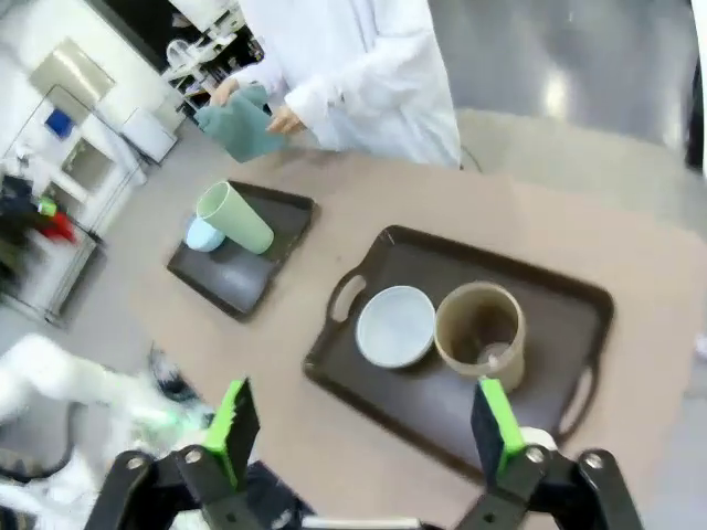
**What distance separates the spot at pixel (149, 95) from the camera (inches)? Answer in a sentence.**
The camera is separated from the spot at pixel (149, 95) by 133.9 in.

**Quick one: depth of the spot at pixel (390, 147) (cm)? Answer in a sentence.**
In this image, the depth of the spot at pixel (390, 147) is roughly 87.4 cm.

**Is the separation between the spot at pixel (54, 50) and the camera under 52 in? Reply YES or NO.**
NO

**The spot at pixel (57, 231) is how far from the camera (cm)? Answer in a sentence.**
The camera sees the spot at pixel (57, 231) at a depth of 318.2 cm.

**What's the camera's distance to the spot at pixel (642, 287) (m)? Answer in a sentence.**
The spot at pixel (642, 287) has a depth from the camera of 0.442 m.

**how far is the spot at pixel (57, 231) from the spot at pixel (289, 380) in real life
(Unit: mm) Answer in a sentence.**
The spot at pixel (57, 231) lies at a distance from the spot at pixel (289, 380) of about 3892 mm.

